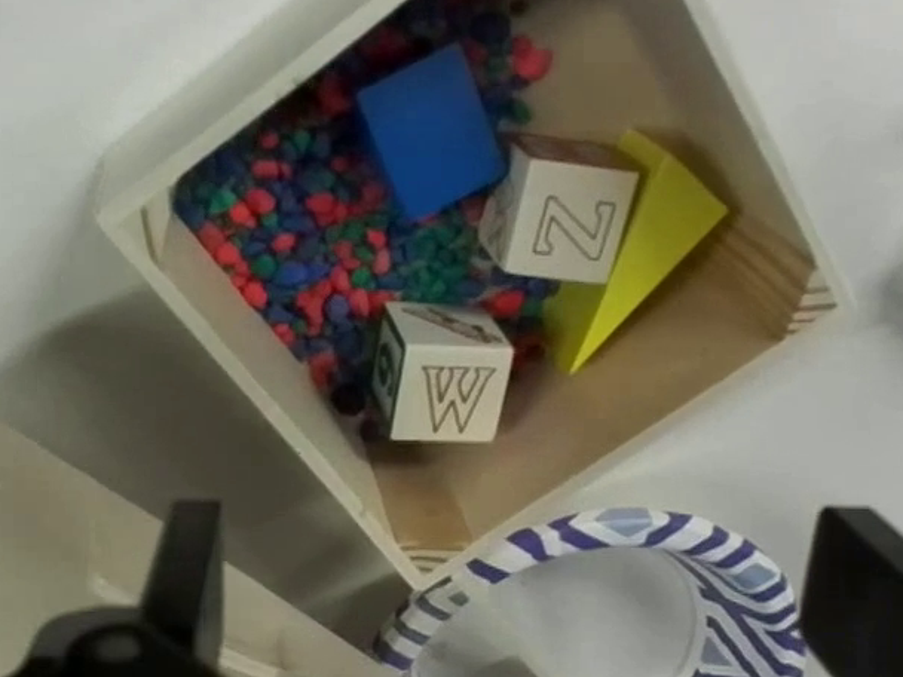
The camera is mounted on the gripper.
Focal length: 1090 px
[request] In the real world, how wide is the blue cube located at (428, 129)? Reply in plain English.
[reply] Around 3.0 cm across.
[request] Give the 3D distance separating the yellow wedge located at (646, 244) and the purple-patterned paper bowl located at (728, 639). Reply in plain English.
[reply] I get 15.7 cm.
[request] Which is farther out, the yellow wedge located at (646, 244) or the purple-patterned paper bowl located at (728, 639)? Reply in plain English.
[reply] The purple-patterned paper bowl is the farther one.
